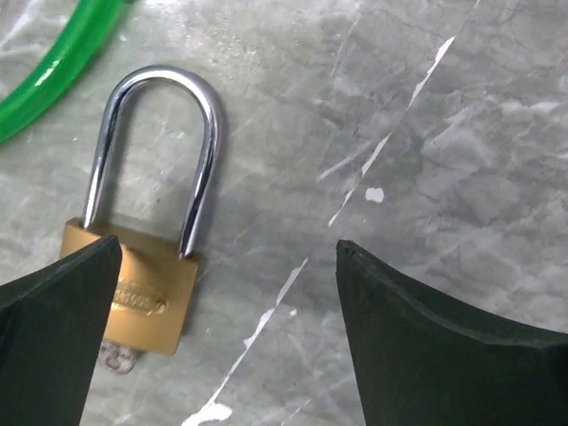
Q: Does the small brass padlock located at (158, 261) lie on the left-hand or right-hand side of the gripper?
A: Confirmed: left.
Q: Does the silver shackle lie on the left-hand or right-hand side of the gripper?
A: Confirmed: left.
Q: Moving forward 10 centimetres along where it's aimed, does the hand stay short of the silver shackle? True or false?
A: false
